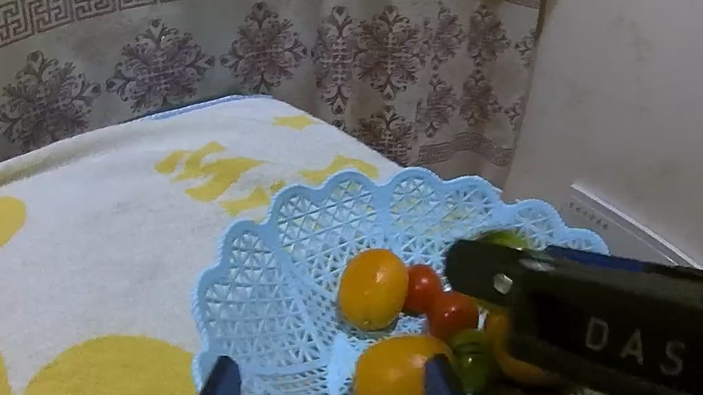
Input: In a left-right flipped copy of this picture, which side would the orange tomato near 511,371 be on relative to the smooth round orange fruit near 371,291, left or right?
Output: left
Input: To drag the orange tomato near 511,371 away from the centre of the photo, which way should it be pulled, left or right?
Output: right
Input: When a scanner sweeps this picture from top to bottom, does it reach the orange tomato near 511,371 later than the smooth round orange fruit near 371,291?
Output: yes
